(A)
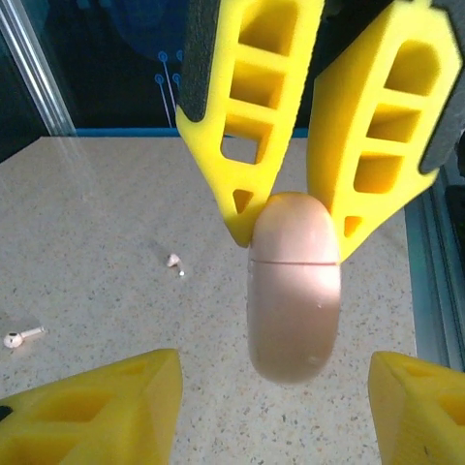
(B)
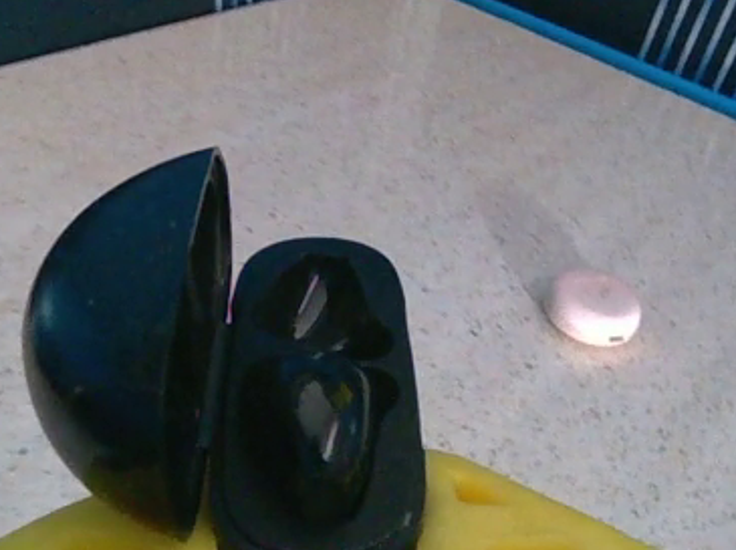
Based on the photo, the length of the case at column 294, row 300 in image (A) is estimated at four centimetres.
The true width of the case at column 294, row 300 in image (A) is two centimetres.
